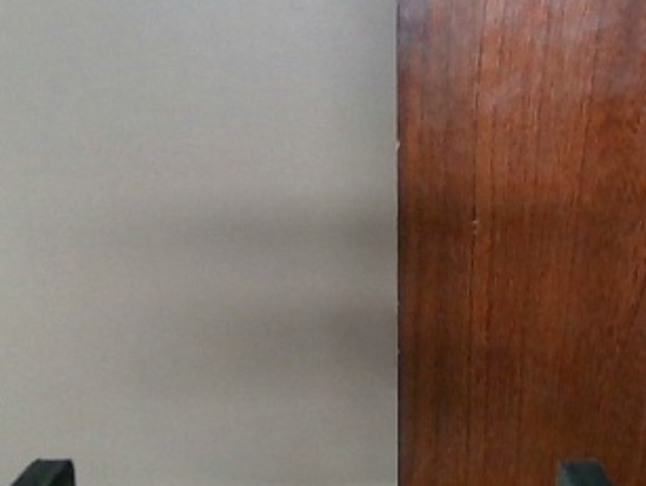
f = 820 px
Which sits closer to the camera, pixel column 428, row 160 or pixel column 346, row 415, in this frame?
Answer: Pixel column 428, row 160 is closer to the camera.
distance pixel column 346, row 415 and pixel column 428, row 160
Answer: About 32.0 centimetres apart.
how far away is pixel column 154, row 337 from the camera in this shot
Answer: Close to 64.7 centimetres.
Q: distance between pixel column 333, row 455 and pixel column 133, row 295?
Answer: Estimated: 20.1 centimetres.
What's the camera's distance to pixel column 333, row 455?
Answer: It's roughly 66.1 centimetres from the lens.
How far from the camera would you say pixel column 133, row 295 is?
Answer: Approximately 63.9 centimetres.
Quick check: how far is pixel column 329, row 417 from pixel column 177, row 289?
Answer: 15.5 centimetres or so.
